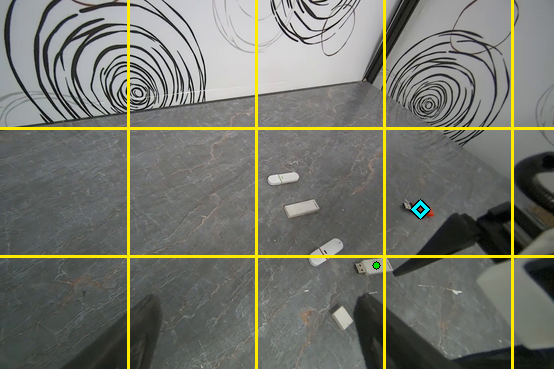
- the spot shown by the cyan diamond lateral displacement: Right 29.6 cm
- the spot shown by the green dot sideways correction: Right 16.9 cm
